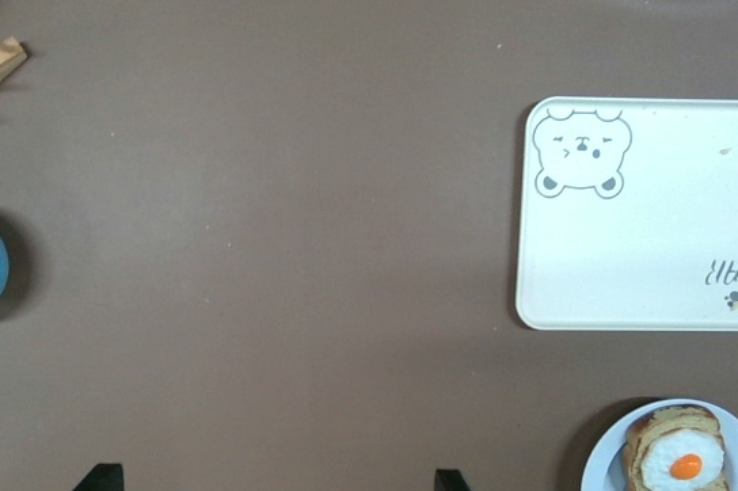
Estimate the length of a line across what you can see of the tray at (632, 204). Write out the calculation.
Actual size ≈ 26.7 cm
Opposite edges: (629, 99), (629, 328)
Size in pixels = 328 - 99 = 229 px
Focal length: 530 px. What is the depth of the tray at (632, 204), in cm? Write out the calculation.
Distance = focal length * actual size / size in pixels = 530 * 26.7 / 229 = 61.8 cm
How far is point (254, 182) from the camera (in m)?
0.61
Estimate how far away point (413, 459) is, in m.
0.65
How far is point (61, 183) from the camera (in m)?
0.60
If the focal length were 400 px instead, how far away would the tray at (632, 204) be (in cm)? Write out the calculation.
Distance = focal length * actual size / size in pixels = 400 * 26.7 / 229 = 46.6 cm
